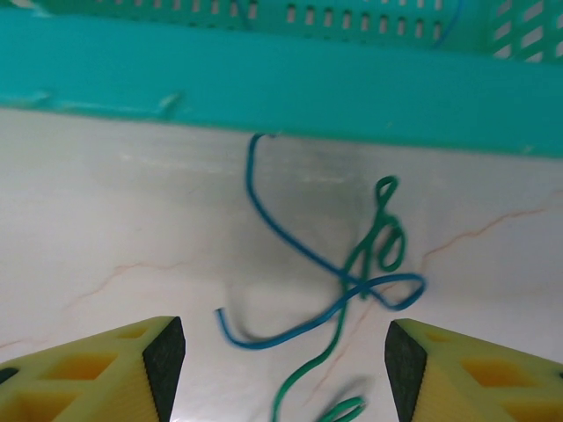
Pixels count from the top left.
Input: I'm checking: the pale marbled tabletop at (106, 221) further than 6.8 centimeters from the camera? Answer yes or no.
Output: Yes.
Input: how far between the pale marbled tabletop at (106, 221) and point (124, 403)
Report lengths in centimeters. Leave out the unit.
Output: 10.7
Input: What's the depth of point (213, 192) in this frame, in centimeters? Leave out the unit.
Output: 15.7
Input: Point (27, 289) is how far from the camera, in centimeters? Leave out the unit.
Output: 15.0
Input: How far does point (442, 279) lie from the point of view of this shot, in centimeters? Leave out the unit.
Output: 16.0
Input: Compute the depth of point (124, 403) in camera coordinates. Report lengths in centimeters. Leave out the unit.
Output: 6.3
